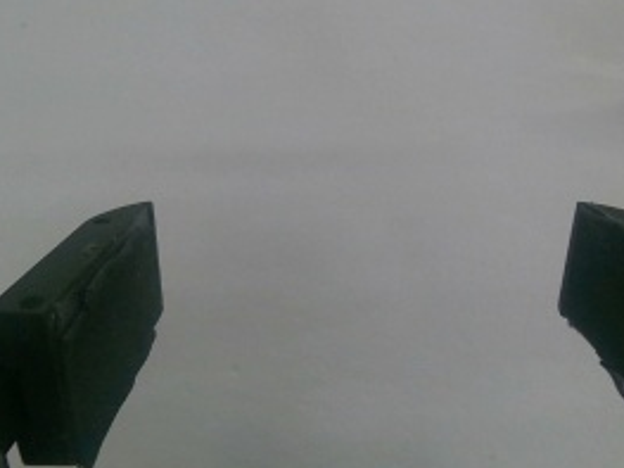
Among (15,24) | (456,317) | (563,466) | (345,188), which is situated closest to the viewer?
(563,466)

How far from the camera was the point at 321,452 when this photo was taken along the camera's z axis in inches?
5.36

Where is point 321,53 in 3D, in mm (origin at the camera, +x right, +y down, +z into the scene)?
(4, -78, 222)

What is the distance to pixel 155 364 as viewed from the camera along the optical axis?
143 mm

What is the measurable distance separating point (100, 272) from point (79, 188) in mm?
110

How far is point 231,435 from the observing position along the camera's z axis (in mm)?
136

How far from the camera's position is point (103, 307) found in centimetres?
7.4

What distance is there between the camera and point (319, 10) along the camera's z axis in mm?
239

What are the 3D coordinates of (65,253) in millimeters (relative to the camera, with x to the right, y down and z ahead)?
(-37, 3, 76)

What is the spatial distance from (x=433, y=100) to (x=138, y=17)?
0.431 ft

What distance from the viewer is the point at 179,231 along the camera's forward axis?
167 mm

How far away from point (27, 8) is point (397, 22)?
0.16 metres

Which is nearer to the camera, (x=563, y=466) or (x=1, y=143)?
(x=563, y=466)

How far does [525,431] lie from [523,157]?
0.346ft

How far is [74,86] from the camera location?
19.5 cm

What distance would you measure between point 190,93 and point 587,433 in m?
0.18

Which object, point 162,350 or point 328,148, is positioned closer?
point 162,350

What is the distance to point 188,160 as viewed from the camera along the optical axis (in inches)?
7.17

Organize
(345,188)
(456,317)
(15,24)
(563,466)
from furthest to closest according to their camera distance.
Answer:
(15,24) → (345,188) → (456,317) → (563,466)

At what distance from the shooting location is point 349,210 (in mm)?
179

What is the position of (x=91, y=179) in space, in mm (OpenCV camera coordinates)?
(-75, -19, 173)

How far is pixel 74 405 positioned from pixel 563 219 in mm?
175

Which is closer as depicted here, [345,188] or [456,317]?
[456,317]
